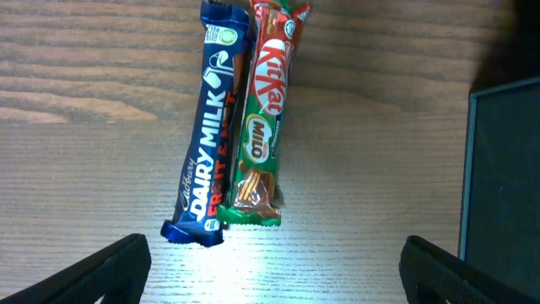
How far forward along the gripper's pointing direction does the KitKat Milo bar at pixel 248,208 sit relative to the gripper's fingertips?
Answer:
0.058 meters forward.
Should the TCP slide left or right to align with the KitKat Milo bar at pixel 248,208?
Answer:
Left, judging by the image.
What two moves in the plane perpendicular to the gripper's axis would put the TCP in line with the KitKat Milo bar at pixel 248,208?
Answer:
Move 0.013 meters left and 0.027 meters down.
